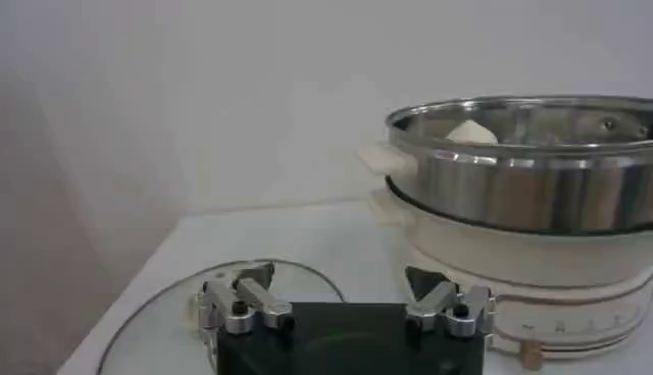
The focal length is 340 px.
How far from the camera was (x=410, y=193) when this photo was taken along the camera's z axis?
343mm

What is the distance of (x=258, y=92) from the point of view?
649mm

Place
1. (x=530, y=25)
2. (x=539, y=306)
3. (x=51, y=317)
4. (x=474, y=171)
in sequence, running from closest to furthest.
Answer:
(x=474, y=171)
(x=539, y=306)
(x=530, y=25)
(x=51, y=317)

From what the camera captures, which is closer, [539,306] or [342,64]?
[539,306]

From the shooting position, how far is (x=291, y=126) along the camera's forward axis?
2.213 feet

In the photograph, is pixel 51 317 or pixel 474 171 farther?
pixel 51 317

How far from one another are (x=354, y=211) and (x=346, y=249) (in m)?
0.136

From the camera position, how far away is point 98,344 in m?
0.409

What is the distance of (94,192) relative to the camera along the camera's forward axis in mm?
729

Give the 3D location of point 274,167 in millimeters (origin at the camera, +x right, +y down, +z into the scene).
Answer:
(-103, -42, 706)

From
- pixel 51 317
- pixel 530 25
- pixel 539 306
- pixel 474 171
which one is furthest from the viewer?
pixel 51 317

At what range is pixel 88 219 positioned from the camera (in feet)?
2.478

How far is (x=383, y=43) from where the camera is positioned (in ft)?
2.015

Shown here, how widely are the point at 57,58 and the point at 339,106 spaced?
53.7cm

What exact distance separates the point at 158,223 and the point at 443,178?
67.0 cm

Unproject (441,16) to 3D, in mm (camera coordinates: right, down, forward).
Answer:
(208, -305, 596)

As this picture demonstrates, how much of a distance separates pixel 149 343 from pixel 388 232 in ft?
1.256

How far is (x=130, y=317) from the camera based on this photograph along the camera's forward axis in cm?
44.7

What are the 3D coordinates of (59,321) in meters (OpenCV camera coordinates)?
(-0.690, 0.349, 0.870)

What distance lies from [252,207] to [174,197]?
17.0 centimetres

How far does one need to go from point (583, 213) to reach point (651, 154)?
0.057m

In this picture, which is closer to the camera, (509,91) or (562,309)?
(562,309)

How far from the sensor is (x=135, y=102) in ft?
2.155
